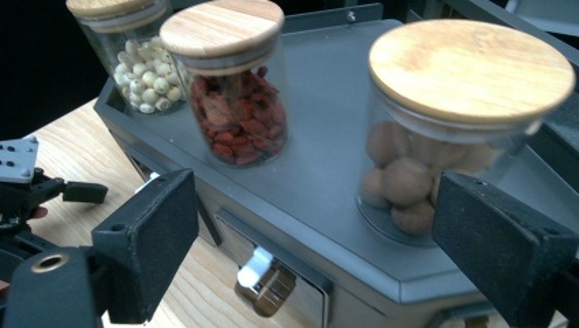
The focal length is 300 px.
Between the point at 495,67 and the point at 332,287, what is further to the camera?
the point at 332,287

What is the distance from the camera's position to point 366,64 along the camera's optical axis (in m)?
0.291

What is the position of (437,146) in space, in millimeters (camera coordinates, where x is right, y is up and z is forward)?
(55, 6, 109)

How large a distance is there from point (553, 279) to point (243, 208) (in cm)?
12.6

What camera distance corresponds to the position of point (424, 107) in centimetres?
9.9

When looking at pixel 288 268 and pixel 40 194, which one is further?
pixel 40 194

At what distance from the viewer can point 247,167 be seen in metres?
0.204

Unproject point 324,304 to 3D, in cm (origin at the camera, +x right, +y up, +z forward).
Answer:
(1.9, -7.6, 16.0)

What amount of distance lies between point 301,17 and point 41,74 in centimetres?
51.4

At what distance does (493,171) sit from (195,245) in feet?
0.856

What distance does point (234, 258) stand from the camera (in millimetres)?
262

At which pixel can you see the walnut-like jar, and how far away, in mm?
[449, 129], 100 mm

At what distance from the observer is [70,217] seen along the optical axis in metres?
0.351

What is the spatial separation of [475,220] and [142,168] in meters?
0.241

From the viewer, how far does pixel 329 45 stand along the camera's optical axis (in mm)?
326

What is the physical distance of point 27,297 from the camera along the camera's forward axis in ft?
0.169

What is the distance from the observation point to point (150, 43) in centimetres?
22.6

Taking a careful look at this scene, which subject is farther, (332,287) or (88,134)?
(88,134)
